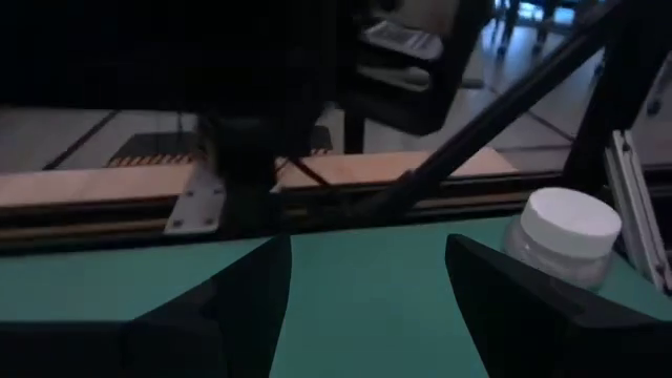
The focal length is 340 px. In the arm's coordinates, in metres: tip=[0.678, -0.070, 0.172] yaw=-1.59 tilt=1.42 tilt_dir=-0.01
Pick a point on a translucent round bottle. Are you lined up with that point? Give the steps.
Translucent round bottle: pixel (563, 232)
Spot straight below the gripper: below the image
Gap right in the image ≈ 0.120 m
Gap up in the image ≈ 0.074 m
Image right, in the arm's axes = (cos(yaw), sin(yaw)) = (cos(-1.59), sin(-1.59)) = (-0.019, -1.000)
Image up, in the arm's axes = (-sin(yaw), cos(yaw)) = (1.000, -0.019)
Move = gap right · image right + gap up · image up = 0.120 · (-0.019, -1.000) + 0.074 · (1.000, -0.019) = (0.072, -0.121) m
Target = tip + move = (0.678, -0.070) + (0.072, -0.121) = (0.750, -0.191) m
Length of the move = √(0.072² + (-0.121)²) = 0.141 m
Lined up (within 0.02 m)? 0.141 ≥ 0.02, so no
